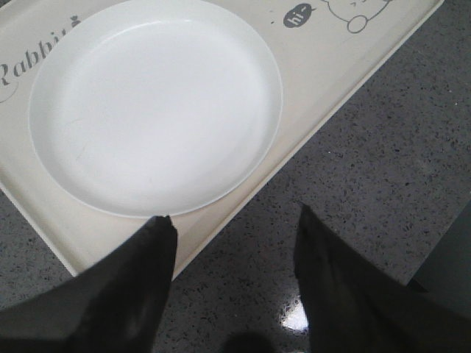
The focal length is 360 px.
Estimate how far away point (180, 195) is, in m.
0.251
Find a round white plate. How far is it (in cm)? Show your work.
Location: (156, 99)
Edge pixels: (29, 108), (280, 108)
Size in pixels = 280 - 29 = 251 px
True size ≈ 18.1 cm
Distance = focal length · true size / size in pixels = 360 · 18.1 / 251 = 26.0 cm
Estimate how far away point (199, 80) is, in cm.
28.8
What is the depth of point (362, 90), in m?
0.287
